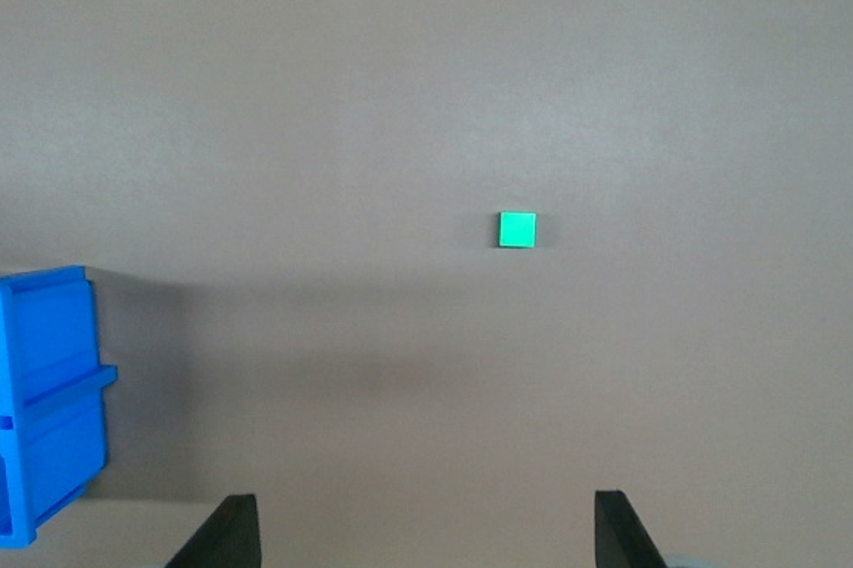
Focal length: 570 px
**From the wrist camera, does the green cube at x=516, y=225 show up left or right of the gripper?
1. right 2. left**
1. right

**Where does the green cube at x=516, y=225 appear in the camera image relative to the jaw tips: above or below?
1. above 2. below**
1. above

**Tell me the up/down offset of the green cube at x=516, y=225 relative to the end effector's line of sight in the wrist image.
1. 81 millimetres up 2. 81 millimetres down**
1. 81 millimetres up

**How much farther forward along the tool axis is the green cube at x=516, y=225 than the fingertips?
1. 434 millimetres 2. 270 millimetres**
1. 434 millimetres

